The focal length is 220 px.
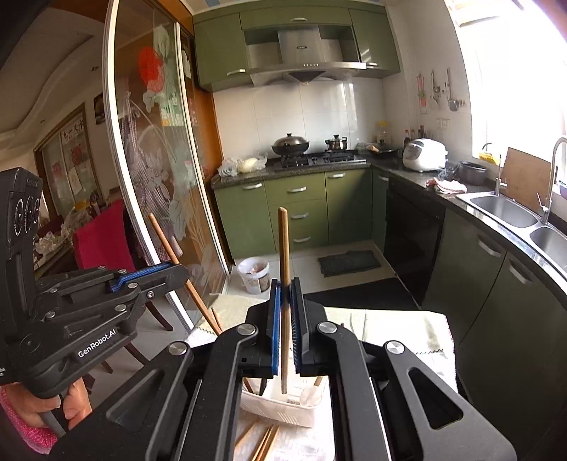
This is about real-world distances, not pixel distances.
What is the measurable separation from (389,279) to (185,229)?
1.434m

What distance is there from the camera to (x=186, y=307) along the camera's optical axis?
0.985 meters

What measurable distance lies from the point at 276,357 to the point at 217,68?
1.922 metres

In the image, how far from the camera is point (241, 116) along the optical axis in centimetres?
185.2

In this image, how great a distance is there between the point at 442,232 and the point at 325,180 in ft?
3.226

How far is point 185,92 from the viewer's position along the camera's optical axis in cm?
117.1

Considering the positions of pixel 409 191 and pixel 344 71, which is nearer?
pixel 409 191

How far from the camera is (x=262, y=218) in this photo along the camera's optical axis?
1.764 m

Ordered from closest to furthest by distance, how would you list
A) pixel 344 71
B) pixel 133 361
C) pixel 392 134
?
pixel 133 361
pixel 344 71
pixel 392 134

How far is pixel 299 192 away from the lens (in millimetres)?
1668

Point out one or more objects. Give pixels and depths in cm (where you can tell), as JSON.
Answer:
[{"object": "white spoon", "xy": [311, 395]}, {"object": "glass sliding door", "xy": [152, 177]}, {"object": "white holder", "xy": [279, 408], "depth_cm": 19.6}, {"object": "red chair", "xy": [103, 240], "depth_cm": 76.3}]

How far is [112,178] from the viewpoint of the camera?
80.48 inches

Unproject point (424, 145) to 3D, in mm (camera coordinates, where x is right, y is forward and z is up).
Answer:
(922, 1107, 573)

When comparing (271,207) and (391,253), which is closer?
(391,253)

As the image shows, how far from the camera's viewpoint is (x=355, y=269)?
167.5 centimetres

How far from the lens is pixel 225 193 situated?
1.639m

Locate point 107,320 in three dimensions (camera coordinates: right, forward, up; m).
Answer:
(-0.086, 0.076, -0.042)

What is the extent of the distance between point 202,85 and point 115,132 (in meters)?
1.211
